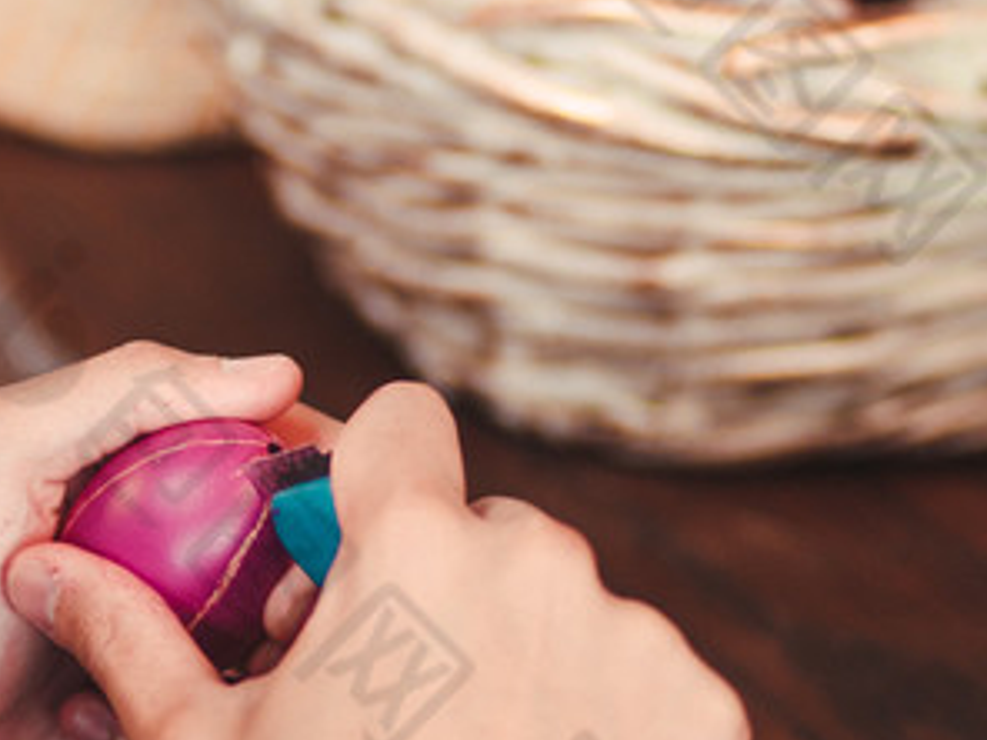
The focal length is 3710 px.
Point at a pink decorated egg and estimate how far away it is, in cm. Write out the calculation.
Pixel: (188, 528)
Edges: (135, 441), (261, 641)
Size in pixels = √((261 − 135)² + (641 − 441)²) = 236 px
Actual size ≈ 3.7 cm
Depth = focal length × actual size ÷ size in pixels = 3710 × 3.7 ÷ 236 = 58.2 cm
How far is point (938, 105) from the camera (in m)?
0.636
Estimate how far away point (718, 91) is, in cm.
63.4
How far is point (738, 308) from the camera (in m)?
0.670
